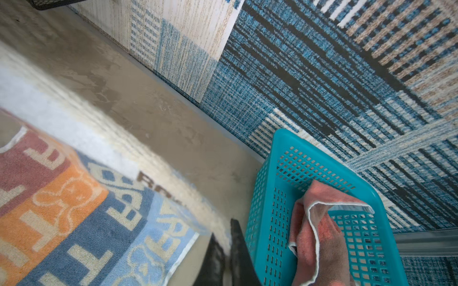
(1) Am I, at my fingertips, closer than 5.3 inches to the teal basket at (296, 163)?
Solution: No
(2) Estimate how far the coral-and-brown towel at (317, 240) sits to the left or right of the gripper tips. Measure in inches.
Solution: 5.6 inches right
(3) What's the remaining forward stroke to the coral-and-brown towel at (317, 240) (inches)?
Solution: 3.7 inches
